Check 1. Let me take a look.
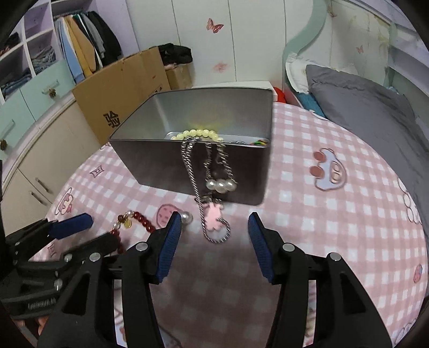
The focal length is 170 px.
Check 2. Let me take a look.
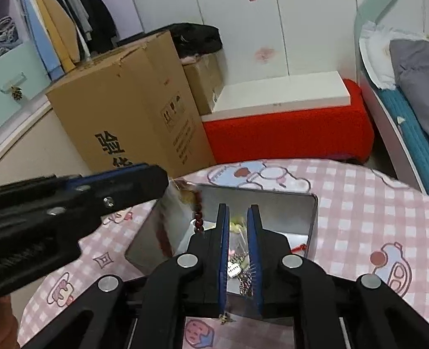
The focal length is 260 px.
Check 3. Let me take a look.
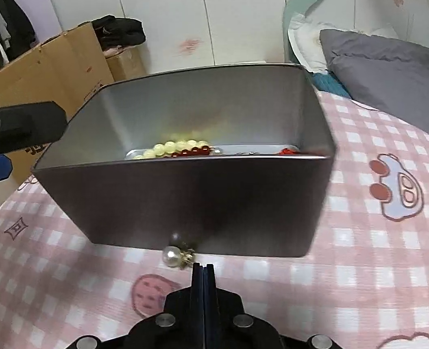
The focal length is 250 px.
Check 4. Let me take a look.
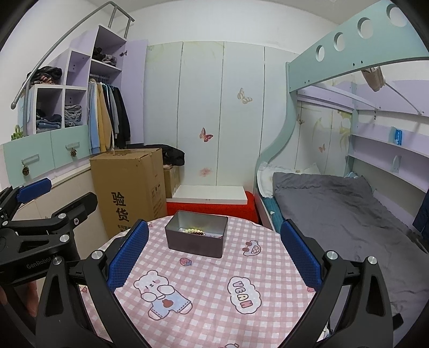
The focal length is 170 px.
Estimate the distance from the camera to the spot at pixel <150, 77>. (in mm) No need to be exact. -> The spot at pixel <150, 77> is at a depth of 1335 millimeters.
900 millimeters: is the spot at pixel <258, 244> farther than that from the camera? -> No.
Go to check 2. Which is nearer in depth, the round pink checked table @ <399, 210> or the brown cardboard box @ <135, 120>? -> The nearer to the camera, of the round pink checked table @ <399, 210> and the brown cardboard box @ <135, 120>, is the round pink checked table.
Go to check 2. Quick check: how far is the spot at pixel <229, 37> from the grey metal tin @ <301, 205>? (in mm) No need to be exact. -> Going straight from the spot at pixel <229, 37> to the grey metal tin @ <301, 205> covers 1213 millimeters.
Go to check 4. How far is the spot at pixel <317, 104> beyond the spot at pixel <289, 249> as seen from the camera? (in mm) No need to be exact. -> From the viewpoint, the spot at pixel <317, 104> is farther than the spot at pixel <289, 249> by approximately 1234 millimeters.
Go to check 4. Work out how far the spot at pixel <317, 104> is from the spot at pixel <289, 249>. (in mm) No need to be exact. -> Going straight from the spot at pixel <317, 104> to the spot at pixel <289, 249> covers 1755 millimeters.
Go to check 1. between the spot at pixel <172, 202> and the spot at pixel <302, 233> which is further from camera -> Depth comparison of the spot at pixel <172, 202> and the spot at pixel <302, 233>: the farther is the spot at pixel <172, 202>.
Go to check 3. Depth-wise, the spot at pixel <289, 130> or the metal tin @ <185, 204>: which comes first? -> Between the spot at pixel <289, 130> and the metal tin @ <185, 204>, the one that comes first in depth is the metal tin @ <185, 204>.
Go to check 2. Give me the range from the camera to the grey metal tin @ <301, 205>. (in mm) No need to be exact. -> The depth at the grey metal tin @ <301, 205> is 206 millimeters.
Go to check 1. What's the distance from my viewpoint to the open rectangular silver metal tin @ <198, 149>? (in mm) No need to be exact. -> The z-distance from the camera to the open rectangular silver metal tin @ <198, 149> is 107 millimeters.
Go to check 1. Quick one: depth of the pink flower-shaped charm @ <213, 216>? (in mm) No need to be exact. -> The depth of the pink flower-shaped charm @ <213, 216> is 136 millimeters.
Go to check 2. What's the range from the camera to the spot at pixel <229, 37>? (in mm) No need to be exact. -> Looking through the camera, the spot at pixel <229, 37> is about 1177 millimeters away.
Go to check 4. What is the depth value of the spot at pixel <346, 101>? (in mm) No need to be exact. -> Looking through the camera, the spot at pixel <346, 101> is about 1247 millimeters away.
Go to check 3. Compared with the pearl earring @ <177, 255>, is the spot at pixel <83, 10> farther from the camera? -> Yes.
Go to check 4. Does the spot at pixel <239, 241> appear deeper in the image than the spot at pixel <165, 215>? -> No.
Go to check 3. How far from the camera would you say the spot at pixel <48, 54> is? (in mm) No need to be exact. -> The distance between the lens and the spot at pixel <48, 54> is 500 millimeters.
